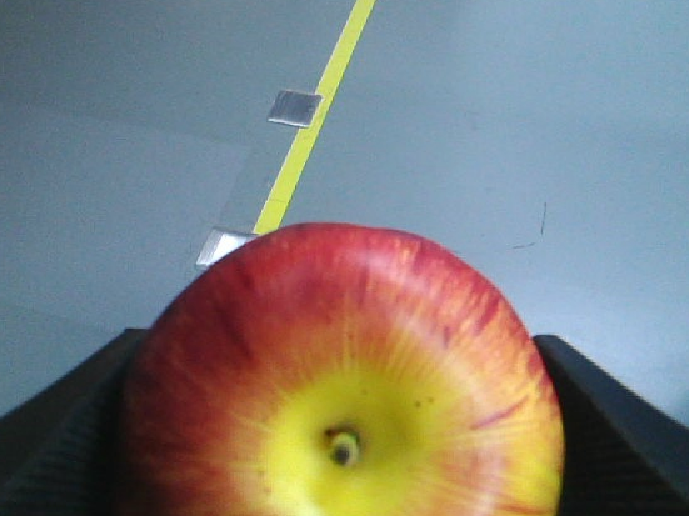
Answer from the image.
The estimated depth of pixel (672, 85) from the camera is 1.46 m.
A straight line from pixel (83, 129) to pixel (482, 123) would be 1.03 m long.
Seen from the camera, pixel (682, 291) lies at a depth of 1.22 m.
The estimated depth of pixel (176, 359) from the camera is 0.10 m.
Measured in 3D, the distance from pixel (453, 175) to pixel (672, 85) is 0.58 m.
From where the picture was taken, pixel (453, 175) is about 1.42 m away.
Along the camera's viewing axis, pixel (209, 211) is 1.45 m out.
The camera sees pixel (83, 129) at a depth of 1.63 m.
